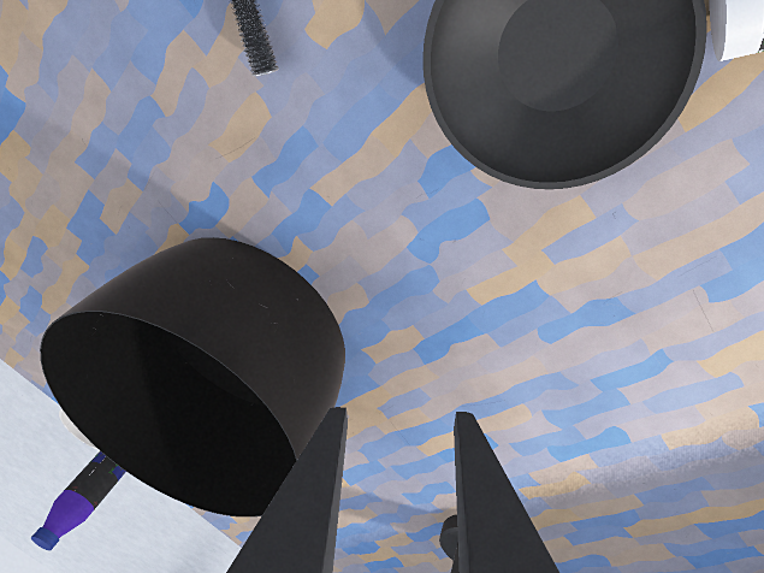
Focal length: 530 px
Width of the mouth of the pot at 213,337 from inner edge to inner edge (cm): 24
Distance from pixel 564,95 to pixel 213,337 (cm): 28
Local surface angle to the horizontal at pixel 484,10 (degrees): 35
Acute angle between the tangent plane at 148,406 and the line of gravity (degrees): 4
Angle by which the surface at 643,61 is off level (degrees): 35
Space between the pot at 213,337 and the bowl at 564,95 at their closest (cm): 20
